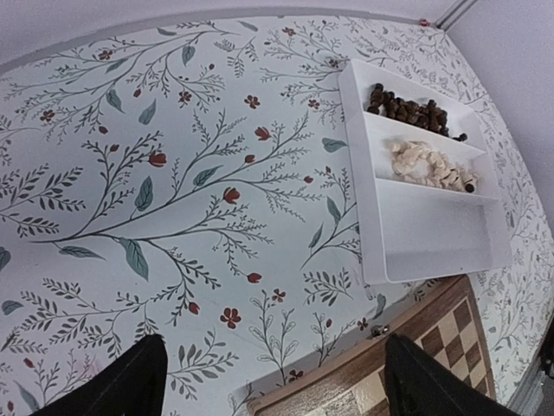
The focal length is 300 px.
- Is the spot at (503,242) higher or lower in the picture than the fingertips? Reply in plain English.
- The spot at (503,242) is higher in the picture.
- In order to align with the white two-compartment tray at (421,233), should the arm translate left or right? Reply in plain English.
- In this image, the white two-compartment tray at (421,233) sits on the gripper's right.
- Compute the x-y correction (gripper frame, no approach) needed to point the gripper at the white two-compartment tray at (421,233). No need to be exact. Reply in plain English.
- The alignment correction needed for the white two-compartment tray at (421,233) in the gripper frame is 0.18m right and 0.08m down.
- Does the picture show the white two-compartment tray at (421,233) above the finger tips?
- Yes.
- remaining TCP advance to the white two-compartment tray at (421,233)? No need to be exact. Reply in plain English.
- The white two-compartment tray at (421,233) lies ahead of the gripper tips, along the gripper axis, by 0.21m.
